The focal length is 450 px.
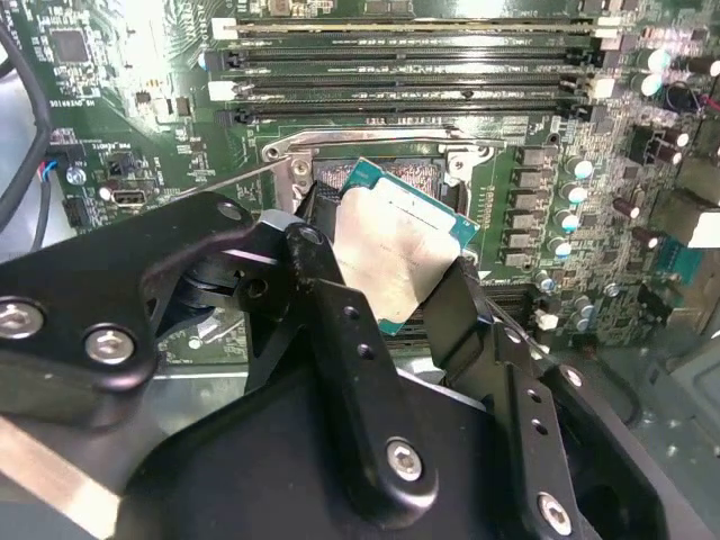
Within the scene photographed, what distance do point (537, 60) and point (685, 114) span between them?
75mm

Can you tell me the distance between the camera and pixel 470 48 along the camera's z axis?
0.587ft

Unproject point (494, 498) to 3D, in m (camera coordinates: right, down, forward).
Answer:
(0.023, 0.039, 0.074)

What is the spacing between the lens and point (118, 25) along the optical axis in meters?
0.169

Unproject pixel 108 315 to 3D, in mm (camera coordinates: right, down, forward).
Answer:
(-38, 7, 67)

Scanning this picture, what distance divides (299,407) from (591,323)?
0.230 meters

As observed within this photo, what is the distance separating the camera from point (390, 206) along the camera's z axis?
0.140m

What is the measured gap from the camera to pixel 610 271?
0.237 metres

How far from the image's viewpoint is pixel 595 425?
0.102 meters

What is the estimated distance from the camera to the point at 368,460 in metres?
0.062

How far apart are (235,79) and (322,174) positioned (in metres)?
0.052

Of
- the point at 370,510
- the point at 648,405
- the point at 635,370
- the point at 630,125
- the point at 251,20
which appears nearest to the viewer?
the point at 370,510

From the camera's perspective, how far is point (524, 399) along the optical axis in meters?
0.093

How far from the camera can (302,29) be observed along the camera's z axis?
0.564 ft

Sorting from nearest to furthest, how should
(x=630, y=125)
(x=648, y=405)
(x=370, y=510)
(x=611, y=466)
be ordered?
1. (x=370, y=510)
2. (x=611, y=466)
3. (x=630, y=125)
4. (x=648, y=405)

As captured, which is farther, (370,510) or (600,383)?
(600,383)

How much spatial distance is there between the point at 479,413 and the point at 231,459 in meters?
0.054

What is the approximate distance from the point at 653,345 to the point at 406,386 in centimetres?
23.7

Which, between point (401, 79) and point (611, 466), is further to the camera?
point (401, 79)

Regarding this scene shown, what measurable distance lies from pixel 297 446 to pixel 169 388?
200 millimetres

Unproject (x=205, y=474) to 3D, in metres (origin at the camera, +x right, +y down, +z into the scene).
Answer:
(-0.020, 0.027, 0.057)

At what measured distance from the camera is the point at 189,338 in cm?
24.3

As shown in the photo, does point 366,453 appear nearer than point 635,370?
Yes
